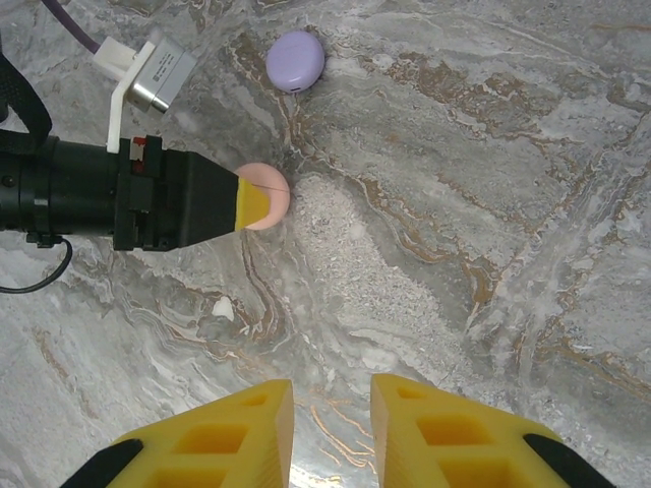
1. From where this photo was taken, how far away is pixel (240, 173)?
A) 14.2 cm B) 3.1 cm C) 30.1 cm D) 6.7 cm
C
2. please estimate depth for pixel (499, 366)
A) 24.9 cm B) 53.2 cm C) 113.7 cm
A
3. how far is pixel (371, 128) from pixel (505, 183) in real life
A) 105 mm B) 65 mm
A
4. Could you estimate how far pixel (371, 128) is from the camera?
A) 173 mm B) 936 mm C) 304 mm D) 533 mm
C
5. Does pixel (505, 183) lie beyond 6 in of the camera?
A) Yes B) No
A
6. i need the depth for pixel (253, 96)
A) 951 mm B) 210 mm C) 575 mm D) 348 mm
D
